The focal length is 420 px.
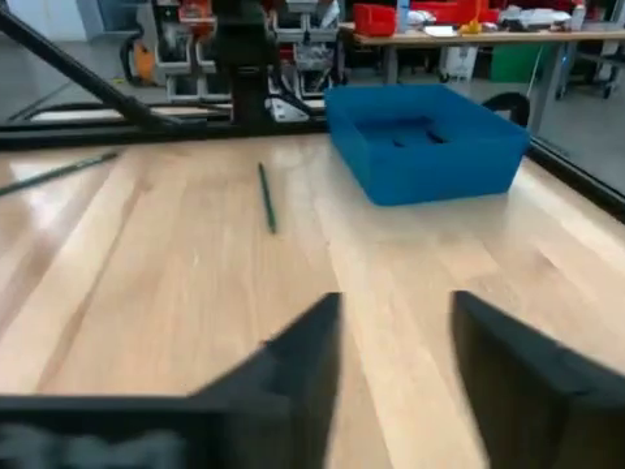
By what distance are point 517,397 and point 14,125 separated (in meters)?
0.74

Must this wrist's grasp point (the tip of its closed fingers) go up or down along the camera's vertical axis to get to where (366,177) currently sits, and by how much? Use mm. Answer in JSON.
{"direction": "up", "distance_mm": 79}

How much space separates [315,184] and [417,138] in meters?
0.21

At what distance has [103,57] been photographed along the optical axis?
4.37 meters

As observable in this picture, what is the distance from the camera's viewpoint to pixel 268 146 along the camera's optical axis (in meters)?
0.60

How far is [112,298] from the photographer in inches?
13.20

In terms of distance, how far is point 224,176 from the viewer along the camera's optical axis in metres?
0.52

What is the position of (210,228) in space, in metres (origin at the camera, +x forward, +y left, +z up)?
(0.417, 0.097, 0.006)

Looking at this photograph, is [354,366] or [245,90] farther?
[245,90]

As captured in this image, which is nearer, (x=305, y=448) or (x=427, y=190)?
(x=305, y=448)

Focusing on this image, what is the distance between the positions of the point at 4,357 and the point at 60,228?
0.543 feet

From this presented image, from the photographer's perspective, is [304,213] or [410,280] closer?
[410,280]

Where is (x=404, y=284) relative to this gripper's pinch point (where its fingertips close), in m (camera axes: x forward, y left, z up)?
(0.226, -0.053, -0.021)

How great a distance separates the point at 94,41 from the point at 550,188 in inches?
219.57

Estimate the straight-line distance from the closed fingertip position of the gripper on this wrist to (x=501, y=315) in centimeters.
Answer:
2.9

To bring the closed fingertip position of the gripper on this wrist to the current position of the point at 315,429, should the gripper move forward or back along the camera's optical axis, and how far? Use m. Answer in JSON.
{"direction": "back", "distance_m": 0.035}

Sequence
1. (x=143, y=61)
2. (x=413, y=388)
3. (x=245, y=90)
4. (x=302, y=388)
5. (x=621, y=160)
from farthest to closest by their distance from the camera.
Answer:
(x=143, y=61) → (x=621, y=160) → (x=245, y=90) → (x=413, y=388) → (x=302, y=388)

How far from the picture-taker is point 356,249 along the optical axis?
0.38 meters

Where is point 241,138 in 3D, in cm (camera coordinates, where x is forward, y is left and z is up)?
(62.7, 10.1, 13.9)

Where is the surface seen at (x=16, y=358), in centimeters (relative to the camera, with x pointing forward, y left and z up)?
(28.8, 18.9, -8.0)

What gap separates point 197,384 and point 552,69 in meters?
3.16

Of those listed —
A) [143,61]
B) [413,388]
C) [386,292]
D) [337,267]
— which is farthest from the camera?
[143,61]

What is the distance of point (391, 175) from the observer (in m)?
0.42

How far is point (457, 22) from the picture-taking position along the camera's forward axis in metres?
2.26

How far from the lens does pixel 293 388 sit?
6.1cm

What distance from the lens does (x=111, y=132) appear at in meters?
0.61

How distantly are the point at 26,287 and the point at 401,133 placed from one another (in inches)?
19.35
